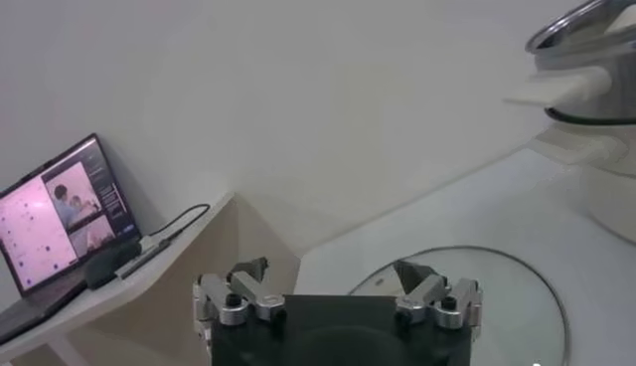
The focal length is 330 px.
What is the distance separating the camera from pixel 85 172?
702mm

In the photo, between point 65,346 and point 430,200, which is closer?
point 430,200

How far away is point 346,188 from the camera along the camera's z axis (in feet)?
2.243

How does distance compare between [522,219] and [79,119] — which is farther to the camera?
[79,119]

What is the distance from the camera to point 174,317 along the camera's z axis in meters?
0.834

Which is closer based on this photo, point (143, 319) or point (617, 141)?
point (617, 141)

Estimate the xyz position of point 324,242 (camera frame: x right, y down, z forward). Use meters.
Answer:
(0.010, 0.127, 0.724)

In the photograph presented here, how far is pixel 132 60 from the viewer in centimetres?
64.4

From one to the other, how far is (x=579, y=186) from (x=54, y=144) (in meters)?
0.994

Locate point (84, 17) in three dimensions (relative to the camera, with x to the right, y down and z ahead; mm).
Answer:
(-455, -323, 627)

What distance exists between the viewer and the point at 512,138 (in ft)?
2.032

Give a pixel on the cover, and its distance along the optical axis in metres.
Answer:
(527, 316), 0.329 metres

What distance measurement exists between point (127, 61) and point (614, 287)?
2.688 ft

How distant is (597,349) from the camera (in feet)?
0.898

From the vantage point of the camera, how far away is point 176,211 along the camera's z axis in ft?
2.426

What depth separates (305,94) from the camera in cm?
63.4

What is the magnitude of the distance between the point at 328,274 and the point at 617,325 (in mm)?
404

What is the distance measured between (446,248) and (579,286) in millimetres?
175
